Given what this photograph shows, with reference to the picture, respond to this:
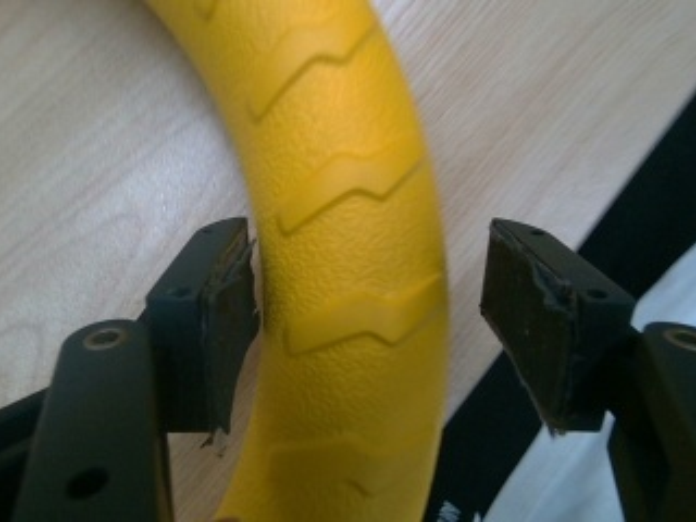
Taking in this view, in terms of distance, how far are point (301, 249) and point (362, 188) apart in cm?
1.7

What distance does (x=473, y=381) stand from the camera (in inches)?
5.37

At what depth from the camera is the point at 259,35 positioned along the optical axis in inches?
3.64

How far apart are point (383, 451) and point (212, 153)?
0.087m

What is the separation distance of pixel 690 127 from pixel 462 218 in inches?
3.31

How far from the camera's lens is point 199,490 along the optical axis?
12.2 cm

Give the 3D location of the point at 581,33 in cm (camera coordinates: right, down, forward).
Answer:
(7.3, -7.1, 14.8)

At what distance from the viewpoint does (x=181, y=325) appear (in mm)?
71

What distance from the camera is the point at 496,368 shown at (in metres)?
0.138

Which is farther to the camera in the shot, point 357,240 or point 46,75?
point 46,75

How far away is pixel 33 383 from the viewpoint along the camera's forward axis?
0.384 ft

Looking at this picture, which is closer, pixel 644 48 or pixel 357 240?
pixel 357 240

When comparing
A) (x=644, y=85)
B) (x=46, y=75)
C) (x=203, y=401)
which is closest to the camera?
(x=203, y=401)

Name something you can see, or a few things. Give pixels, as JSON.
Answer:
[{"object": "yellow ring", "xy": [357, 218]}]

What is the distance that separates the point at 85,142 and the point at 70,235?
0.082 feet

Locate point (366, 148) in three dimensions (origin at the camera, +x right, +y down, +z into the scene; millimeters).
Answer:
(3, -22, 91)

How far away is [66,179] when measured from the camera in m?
0.121

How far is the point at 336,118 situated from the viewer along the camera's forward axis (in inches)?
3.56
